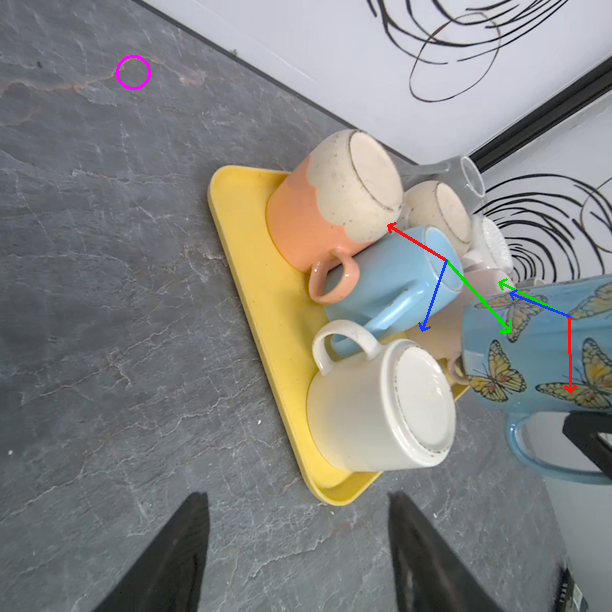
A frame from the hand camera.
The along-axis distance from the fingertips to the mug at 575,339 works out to one hundred thirteen millimetres.
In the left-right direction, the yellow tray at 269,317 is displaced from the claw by twenty-two millimetres left.
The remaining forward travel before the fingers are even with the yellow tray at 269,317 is one hundred eighty-six millimetres.
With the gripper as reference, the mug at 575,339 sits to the right.
